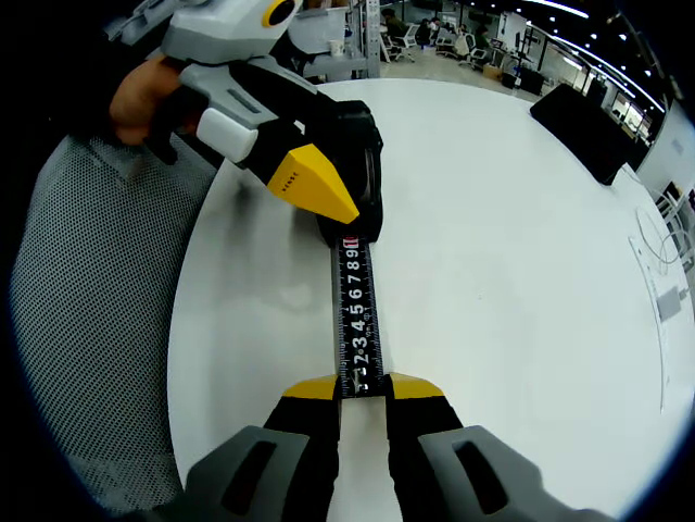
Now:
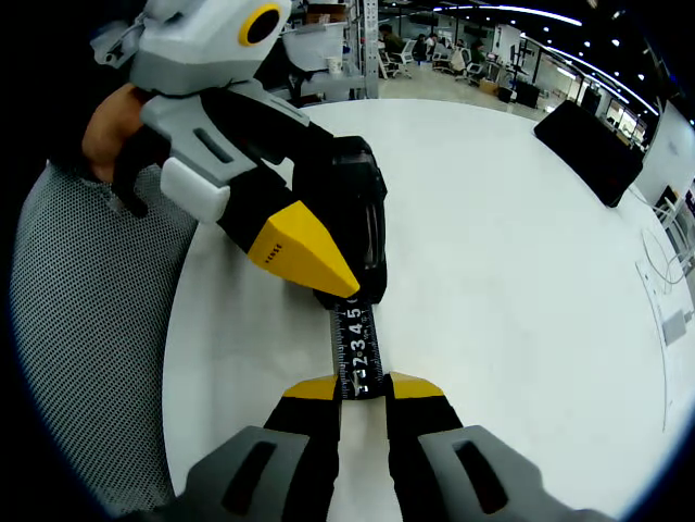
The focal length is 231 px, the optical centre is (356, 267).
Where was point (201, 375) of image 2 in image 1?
[210, 322]
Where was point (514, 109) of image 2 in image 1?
[517, 94]
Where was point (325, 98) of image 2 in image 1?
[327, 79]
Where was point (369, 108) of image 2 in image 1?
[371, 86]
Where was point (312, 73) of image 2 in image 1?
[314, 56]
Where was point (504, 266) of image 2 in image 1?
[496, 223]
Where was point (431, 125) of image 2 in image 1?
[430, 103]
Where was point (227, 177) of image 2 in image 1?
[257, 122]
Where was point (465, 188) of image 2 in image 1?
[460, 157]
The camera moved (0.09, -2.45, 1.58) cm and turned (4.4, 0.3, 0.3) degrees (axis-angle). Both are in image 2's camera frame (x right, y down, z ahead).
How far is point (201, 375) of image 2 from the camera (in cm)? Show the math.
In image 1: (210, 322)
Lens distortion: too large to triangulate
Depth ≈ 12.3 cm
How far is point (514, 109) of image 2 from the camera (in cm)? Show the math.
In image 1: (517, 94)
Lens distortion: too large to triangulate
Depth ≈ 243.5 cm
